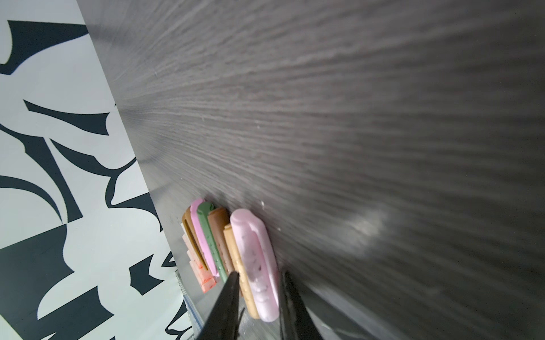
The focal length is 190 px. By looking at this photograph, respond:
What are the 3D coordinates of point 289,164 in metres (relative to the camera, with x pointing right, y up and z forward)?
(0.009, 0.002, 0.067)

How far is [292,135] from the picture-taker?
6.1 centimetres

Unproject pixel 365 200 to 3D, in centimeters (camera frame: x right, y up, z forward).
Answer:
(2.7, -0.7, 5.0)

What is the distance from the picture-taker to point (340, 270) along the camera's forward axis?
0.213ft

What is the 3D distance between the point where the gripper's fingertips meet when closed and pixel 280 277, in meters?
0.008

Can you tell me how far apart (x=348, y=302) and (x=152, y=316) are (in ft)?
2.371

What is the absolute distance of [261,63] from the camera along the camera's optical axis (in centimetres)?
6.1

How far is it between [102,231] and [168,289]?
26.7cm

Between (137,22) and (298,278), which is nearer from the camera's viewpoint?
(298,278)

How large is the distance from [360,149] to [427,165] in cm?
1.3

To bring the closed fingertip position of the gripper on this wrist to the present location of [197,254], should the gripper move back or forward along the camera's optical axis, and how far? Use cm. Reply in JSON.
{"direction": "forward", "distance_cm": 6.9}

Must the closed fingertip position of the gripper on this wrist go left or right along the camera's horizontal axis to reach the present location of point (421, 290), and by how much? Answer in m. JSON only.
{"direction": "right", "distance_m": 0.038}

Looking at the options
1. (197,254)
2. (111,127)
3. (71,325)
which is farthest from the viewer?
(71,325)

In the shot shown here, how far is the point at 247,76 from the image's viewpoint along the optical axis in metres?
0.068

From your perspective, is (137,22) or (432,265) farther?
(137,22)

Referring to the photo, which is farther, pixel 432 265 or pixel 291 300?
pixel 291 300

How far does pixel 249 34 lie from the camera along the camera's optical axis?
61 mm

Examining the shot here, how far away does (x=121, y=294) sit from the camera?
50.3 centimetres

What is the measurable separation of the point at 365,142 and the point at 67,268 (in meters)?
0.613

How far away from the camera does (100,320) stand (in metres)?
0.482

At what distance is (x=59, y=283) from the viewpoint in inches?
16.10

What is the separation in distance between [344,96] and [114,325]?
743 millimetres

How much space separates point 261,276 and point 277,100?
77 millimetres

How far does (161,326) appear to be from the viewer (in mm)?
604

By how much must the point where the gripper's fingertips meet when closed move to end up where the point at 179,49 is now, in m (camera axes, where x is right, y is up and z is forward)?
(-0.044, 0.109, 0.003)

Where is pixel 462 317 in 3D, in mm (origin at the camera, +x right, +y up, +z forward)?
(44, -30, 42)

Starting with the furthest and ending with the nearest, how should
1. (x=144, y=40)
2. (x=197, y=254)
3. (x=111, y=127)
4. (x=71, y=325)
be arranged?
1. (x=71, y=325)
2. (x=111, y=127)
3. (x=197, y=254)
4. (x=144, y=40)
